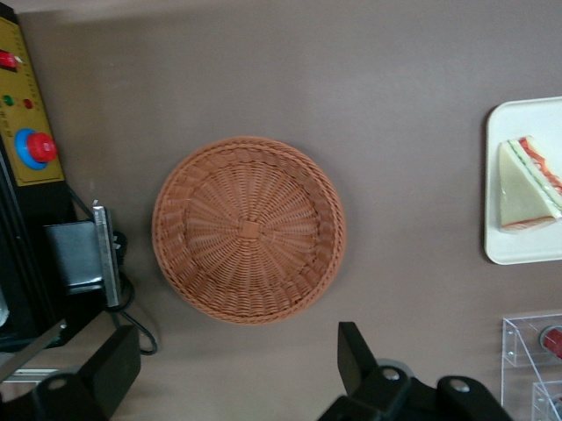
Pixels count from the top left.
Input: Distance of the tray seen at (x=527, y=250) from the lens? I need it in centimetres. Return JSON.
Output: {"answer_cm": 57.4}
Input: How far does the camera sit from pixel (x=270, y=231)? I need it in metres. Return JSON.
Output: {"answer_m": 0.557}
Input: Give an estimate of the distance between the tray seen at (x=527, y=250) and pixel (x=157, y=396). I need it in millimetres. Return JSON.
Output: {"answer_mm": 710}
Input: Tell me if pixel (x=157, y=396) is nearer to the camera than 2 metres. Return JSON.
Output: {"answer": true}
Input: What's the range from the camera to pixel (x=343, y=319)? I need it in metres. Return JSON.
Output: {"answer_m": 0.602}
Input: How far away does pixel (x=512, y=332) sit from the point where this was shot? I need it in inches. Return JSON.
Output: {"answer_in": 23.8}
